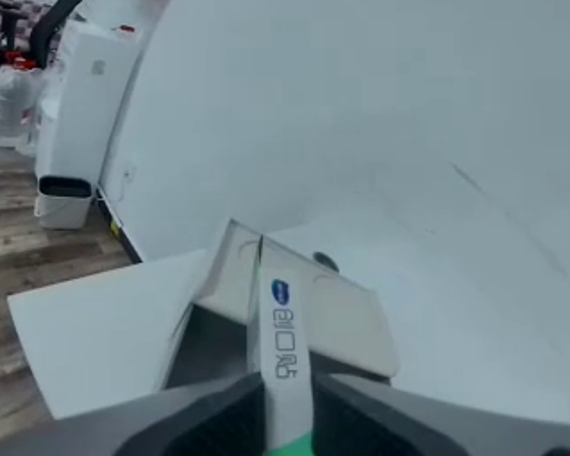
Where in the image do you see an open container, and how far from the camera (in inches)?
x=358, y=329, 11.5 inches

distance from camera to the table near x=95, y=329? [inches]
7.8 inches

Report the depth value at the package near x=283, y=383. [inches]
4.2 inches

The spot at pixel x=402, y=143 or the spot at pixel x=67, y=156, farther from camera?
The spot at pixel x=67, y=156

